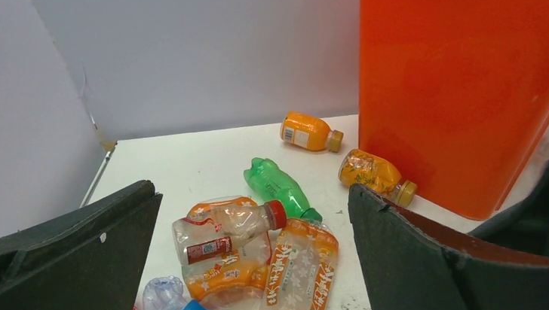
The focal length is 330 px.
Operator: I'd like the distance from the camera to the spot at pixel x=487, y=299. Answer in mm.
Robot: 59 millimeters
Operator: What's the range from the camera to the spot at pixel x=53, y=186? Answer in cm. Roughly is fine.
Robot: 57 centimeters
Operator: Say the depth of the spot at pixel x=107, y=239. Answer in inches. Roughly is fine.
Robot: 4 inches
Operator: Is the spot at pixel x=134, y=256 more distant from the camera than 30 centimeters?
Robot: nope
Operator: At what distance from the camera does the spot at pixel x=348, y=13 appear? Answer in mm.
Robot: 624 millimeters
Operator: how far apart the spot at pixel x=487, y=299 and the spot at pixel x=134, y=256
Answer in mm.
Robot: 110 millimeters
